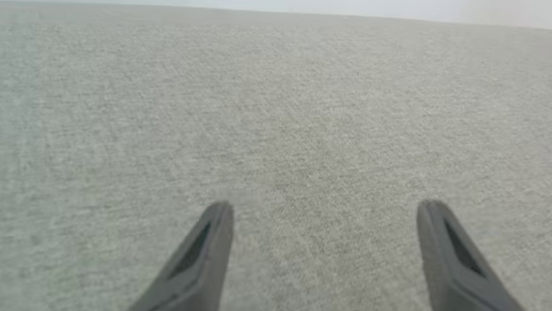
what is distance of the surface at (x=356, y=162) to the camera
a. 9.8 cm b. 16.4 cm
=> b.
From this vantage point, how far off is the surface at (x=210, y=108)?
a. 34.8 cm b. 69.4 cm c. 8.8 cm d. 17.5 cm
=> d.
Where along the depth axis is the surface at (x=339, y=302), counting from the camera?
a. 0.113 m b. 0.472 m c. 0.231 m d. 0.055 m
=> a.
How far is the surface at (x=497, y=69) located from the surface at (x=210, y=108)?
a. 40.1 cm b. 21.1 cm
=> b.
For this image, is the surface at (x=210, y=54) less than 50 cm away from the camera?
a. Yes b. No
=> a.
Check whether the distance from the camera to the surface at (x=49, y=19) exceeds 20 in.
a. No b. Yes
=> a.
